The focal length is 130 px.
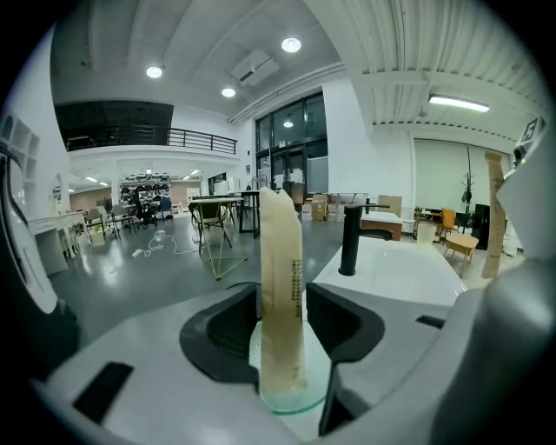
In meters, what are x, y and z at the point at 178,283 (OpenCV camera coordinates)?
(-0.868, 0.546, 0.915)

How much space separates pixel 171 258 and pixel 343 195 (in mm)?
3920

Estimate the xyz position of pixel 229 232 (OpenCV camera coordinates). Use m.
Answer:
(-0.938, 0.222, 2.432)

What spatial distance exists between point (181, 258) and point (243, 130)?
675.5 cm

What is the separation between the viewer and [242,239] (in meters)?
2.055

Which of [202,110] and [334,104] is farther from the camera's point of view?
[202,110]

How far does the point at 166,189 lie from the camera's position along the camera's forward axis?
4107 mm

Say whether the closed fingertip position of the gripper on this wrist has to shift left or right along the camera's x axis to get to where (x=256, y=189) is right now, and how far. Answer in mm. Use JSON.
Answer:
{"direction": "left", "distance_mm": 1064}

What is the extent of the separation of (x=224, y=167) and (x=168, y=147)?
3094 millimetres

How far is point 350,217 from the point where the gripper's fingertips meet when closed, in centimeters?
24.4

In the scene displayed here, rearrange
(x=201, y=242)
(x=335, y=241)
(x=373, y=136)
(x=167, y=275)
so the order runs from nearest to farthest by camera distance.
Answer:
(x=167, y=275), (x=201, y=242), (x=335, y=241), (x=373, y=136)

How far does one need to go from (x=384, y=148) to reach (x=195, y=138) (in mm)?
7030

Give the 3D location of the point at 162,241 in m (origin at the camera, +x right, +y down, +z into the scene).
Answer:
(-2.068, 0.363, 1.892)

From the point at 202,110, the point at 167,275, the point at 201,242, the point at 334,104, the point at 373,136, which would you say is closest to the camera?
the point at 167,275

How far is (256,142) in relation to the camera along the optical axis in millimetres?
5883

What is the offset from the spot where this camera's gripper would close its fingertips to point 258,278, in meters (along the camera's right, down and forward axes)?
(-0.180, 0.439, 0.951)

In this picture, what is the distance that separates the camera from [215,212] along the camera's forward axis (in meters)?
1.608

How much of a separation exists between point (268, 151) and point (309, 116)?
7.407ft

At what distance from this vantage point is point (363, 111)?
1881 mm

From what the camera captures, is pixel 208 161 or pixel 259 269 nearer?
pixel 259 269

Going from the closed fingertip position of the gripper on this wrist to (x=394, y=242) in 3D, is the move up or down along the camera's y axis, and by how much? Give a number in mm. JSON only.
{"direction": "down", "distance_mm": 48}

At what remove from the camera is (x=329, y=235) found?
2.230m

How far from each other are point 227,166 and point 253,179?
1894 millimetres

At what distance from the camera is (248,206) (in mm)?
6436

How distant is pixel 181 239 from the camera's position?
2027mm

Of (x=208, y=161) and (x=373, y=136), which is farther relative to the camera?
(x=208, y=161)

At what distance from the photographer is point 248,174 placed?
6114 millimetres
